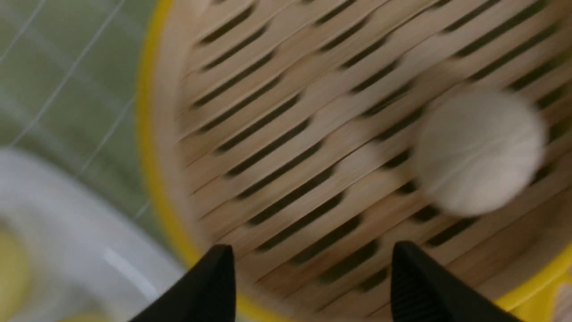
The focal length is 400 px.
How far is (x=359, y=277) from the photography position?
0.666 ft

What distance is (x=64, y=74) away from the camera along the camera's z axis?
0.884 feet

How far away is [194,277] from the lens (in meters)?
0.094

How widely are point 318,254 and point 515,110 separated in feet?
0.366

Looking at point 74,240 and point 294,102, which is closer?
point 294,102

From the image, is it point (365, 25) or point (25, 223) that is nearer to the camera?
point (365, 25)

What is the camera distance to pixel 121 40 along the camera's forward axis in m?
0.266

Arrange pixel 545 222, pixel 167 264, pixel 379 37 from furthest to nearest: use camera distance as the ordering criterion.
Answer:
pixel 167 264 → pixel 379 37 → pixel 545 222

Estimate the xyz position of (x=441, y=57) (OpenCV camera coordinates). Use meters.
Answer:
(0.077, -0.057, 0.212)

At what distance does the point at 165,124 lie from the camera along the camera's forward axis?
7.87 inches

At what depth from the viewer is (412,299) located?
3.88 inches

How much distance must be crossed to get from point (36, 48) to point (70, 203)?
0.366ft

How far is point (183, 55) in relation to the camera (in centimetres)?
20.6

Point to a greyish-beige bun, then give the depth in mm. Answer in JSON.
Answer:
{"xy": [480, 151], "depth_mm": 169}

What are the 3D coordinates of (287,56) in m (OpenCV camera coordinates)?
(-0.004, -0.061, 0.223)

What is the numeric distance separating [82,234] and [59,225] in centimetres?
1.6

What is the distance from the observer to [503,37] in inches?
8.18

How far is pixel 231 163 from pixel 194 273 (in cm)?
12.4
